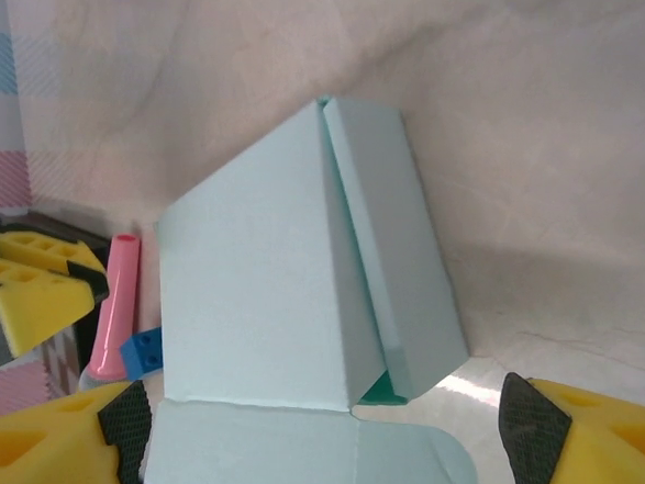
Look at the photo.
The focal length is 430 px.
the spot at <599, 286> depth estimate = 13 centimetres
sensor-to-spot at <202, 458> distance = 18 centimetres
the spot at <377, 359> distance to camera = 14 centimetres
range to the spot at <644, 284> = 12 centimetres
